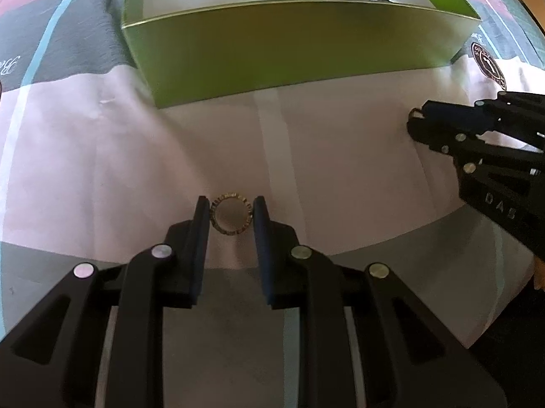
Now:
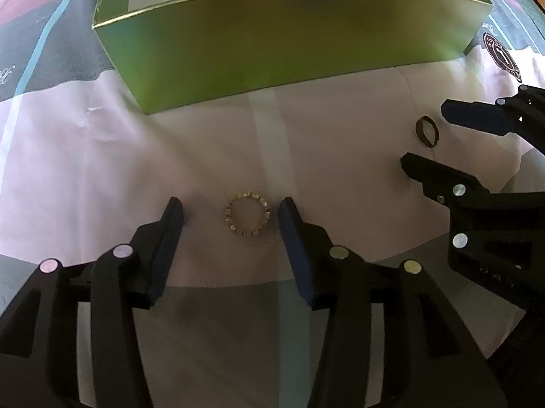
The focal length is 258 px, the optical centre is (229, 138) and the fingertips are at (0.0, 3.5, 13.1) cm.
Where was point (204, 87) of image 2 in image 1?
[215, 86]
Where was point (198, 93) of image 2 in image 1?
[208, 90]
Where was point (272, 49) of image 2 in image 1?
[279, 55]
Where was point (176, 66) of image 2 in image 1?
[193, 66]
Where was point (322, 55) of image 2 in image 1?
[322, 62]
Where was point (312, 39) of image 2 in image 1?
[314, 48]
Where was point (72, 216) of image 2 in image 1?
[86, 206]
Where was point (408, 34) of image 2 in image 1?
[401, 45]
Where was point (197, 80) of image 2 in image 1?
[210, 80]
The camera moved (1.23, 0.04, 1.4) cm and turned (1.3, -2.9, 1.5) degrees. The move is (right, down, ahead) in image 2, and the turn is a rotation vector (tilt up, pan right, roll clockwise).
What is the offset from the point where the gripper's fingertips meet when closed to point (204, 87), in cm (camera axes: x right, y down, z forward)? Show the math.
In image 1: (215, 86)
Lens distortion: small
Corrected for the turn = (215, 86) rotated by (-1.3, 2.9, -1.5) degrees = (227, 92)
Disparity in x = 227 − 204 = 23 px
Pixels from centre = 227 − 229 = -2 px
Depth = (focal length × move right − pixels from centre × move ahead) ÷ disparity = (258 × 1.23 − (-2) × 1.4) ÷ 23 = (317.34 − (-2.8)) ÷ 23 = 320.14 ÷ 23 = 13.9 cm
Right of the camera = (x − centre x) × depth ÷ focal length = (204 − 229) × 13.9 ÷ 258 = -1.3 cm
Down from the camera = (y − centre y) × depth ÷ focal length = (87 − 138) × 13.9 ÷ 258 = -2.7 cm
From the fingertips = (right, down, depth) − fingertips = (-1.3, -2.7, 13.9) − (0.0, 3.5, 13.1) = (-1.3, -6.2, 0.8) cm
Between the fingers? no
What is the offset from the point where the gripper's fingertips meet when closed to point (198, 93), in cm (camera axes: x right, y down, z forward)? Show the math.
In image 1: (208, 90)
Lens distortion: small
Corrected for the turn = (208, 90) rotated by (-1.3, 2.9, -1.5) degrees = (220, 97)
Disparity in x = 220 − 198 = 22 px
Pixels from centre = 220 − 229 = -9 px
Depth = (focal length × move right − pixels from centre × move ahead) ÷ disparity = (258 × 1.23 − (-9) × 1.4) ÷ 22 = (317.34 − (-12.6)) ÷ 22 = 329.94 ÷ 22 = 15.0 cm
Right of the camera = (x − centre x) × depth ÷ focal length = (198 − 229) × 15.0 ÷ 258 = -1.8 cm
Down from the camera = (y − centre y) × depth ÷ focal length = (93 − 138) × 15.0 ÷ 258 = -2.6 cm
From the fingertips = (right, down, depth) − fingertips = (-1.8, -2.6, 15.0) − (0.0, 3.5, 13.1) = (-1.8, -6.1, 1.9) cm
Between the fingers? no
